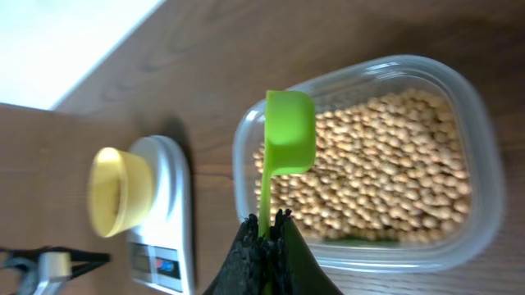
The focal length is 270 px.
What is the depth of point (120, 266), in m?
0.485
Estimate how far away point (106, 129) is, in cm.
59.4
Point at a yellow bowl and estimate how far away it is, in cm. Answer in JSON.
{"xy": [110, 218], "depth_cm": 38.4}
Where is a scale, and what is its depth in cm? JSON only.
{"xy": [159, 238], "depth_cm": 37.1}
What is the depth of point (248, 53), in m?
0.327
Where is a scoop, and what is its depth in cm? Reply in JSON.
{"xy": [290, 107], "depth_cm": 11.7}
